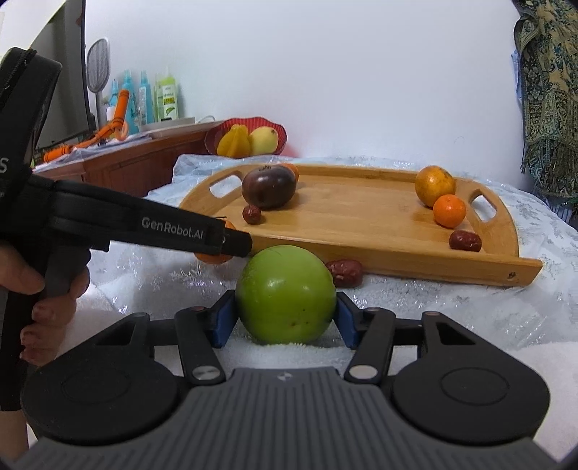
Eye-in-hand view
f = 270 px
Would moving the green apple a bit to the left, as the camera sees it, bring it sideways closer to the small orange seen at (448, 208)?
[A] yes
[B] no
B
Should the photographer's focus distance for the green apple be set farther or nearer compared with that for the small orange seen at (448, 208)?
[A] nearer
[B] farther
A
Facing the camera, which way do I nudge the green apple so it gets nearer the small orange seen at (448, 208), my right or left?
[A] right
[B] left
B
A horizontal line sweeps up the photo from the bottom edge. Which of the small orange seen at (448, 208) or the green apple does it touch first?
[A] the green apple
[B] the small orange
A
